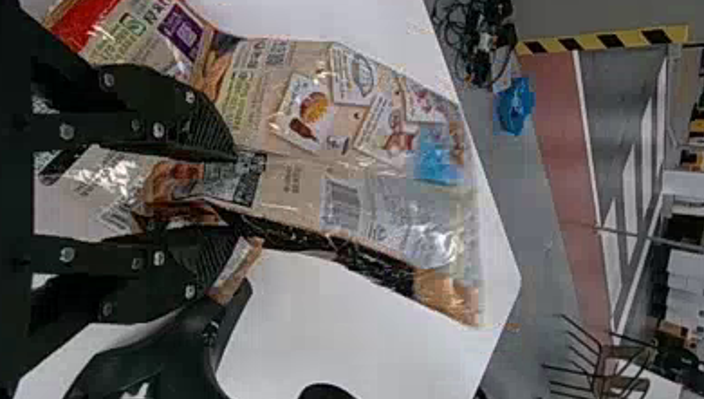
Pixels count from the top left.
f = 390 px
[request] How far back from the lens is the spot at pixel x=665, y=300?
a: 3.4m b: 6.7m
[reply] b: 6.7m
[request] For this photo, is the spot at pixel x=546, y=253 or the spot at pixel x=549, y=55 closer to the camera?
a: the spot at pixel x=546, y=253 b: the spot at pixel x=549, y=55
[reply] b: the spot at pixel x=549, y=55
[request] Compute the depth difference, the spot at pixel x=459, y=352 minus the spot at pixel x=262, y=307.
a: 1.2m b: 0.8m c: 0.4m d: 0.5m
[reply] c: 0.4m
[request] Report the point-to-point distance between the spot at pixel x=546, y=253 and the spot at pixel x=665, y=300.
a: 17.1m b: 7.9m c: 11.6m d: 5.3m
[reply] d: 5.3m
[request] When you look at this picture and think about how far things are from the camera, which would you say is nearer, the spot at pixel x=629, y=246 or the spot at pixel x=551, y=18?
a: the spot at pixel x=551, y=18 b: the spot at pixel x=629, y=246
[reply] a: the spot at pixel x=551, y=18
